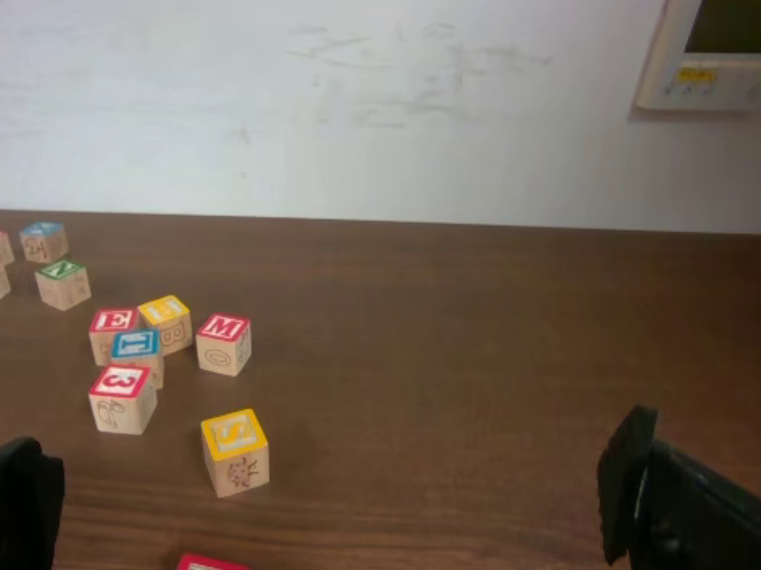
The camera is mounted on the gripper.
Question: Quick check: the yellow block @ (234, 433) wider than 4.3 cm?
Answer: no

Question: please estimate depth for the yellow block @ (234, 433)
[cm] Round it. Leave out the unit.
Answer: 29

